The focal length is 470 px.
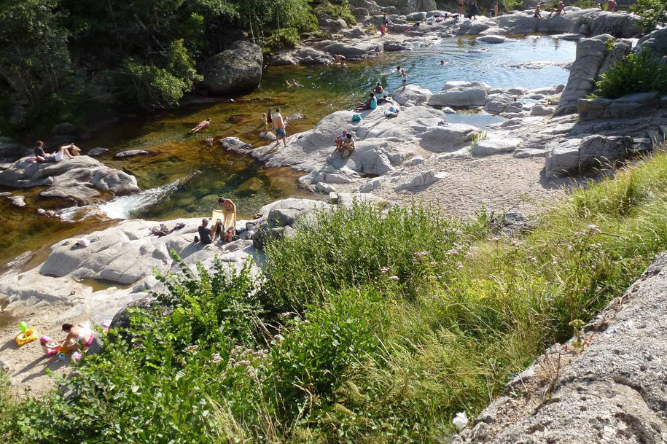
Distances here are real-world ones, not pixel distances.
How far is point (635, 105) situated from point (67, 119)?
24194mm

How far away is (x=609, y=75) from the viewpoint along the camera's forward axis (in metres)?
15.3

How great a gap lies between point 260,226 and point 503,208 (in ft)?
20.0

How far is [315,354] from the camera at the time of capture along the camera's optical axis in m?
4.15

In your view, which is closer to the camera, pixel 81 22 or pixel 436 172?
pixel 436 172

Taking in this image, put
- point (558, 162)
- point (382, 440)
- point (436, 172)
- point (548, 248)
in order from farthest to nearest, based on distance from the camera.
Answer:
point (436, 172) → point (558, 162) → point (548, 248) → point (382, 440)

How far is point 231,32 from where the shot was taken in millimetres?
30929

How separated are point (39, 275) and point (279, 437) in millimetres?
12622

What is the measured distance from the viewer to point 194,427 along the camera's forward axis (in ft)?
11.2

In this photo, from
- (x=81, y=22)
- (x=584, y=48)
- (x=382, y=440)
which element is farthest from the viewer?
(x=81, y=22)

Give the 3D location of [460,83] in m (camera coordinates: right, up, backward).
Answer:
(6.62, 7.22, -23.96)

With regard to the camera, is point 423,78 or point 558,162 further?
point 423,78

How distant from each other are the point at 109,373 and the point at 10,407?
358 centimetres

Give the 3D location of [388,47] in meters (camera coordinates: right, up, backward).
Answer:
(4.35, 13.90, -36.58)

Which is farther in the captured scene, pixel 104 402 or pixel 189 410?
pixel 104 402

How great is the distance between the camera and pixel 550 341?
12.5 feet

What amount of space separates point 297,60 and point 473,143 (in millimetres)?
21019

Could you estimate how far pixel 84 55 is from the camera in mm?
26614

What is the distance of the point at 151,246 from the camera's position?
13.8 metres

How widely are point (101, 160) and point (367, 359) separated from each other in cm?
2015

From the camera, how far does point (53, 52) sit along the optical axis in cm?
2182

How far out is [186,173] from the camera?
1932 cm

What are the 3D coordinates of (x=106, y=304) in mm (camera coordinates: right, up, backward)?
(-5662, -2055, -11831)
